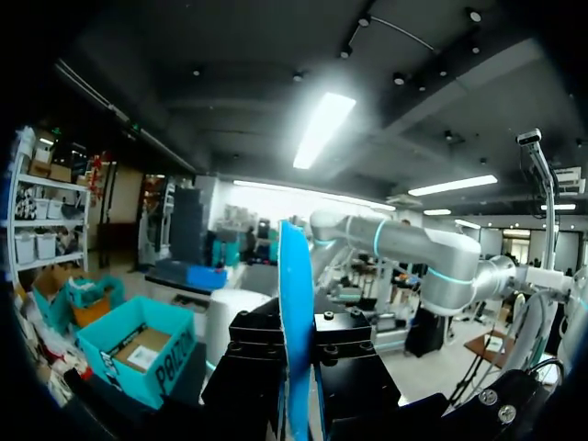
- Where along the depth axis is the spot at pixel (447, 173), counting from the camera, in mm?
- 3099 mm
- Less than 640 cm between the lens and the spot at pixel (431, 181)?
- Yes
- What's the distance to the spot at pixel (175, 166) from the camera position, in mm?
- 4056 mm
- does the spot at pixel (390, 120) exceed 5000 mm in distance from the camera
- No
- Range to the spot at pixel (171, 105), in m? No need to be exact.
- 2.13 m
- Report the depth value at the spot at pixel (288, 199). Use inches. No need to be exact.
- 199 in
